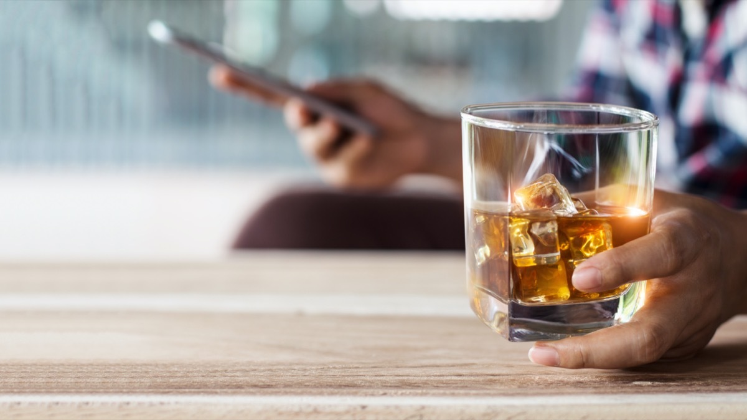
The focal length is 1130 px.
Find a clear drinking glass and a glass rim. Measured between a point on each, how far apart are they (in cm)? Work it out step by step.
Clear drinking glass: at (553, 210), depth ≈ 41.7 cm
Glass rim: at (561, 128), depth ≈ 41.2 cm
Difference across the image ≈ 3.0 cm
Depth difference = 41.7 - 41.2 = 0.5 cm
Total distance = √(difference across the image² + depth difference²) = √(3.0² + 0.5²) = 3.0 cm
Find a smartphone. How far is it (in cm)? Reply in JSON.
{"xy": [260, 76], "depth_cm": 70.4}
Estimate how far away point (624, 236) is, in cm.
42.9
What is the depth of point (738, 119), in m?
0.832
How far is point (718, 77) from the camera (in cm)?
84.8
